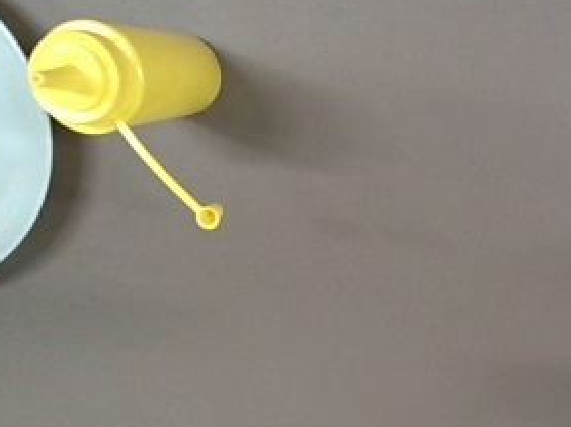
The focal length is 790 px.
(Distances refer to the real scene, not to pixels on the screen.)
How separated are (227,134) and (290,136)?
38 mm

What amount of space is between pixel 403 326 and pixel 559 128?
0.515 ft

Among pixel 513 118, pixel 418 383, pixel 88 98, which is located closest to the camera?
pixel 88 98

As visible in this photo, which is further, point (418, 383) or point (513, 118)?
point (418, 383)

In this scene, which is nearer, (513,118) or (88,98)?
(88,98)

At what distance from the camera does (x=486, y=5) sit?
44.4 centimetres

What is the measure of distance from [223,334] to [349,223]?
0.367 feet

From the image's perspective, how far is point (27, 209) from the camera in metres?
0.509

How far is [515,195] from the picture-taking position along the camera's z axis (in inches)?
18.18

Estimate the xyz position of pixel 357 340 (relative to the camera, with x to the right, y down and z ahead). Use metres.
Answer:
(0.047, 0.082, 0.501)

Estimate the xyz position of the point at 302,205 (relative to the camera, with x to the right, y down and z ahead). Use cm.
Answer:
(1.2, -0.4, 49.0)

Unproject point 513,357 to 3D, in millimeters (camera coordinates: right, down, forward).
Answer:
(145, 92, 483)

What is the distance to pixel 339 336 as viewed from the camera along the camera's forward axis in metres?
0.503

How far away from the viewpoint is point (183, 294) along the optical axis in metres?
0.518

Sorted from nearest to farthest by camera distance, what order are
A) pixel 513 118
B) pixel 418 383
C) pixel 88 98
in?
pixel 88 98 → pixel 513 118 → pixel 418 383

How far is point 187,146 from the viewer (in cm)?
49.7

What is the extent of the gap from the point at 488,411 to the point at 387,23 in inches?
9.97

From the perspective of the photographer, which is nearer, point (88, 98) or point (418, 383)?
point (88, 98)

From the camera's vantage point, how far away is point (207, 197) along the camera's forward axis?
1.646 ft

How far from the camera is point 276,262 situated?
50.1 centimetres

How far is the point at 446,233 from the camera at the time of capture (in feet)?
1.560

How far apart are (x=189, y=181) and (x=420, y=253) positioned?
0.149m

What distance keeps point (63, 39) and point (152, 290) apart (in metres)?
0.214
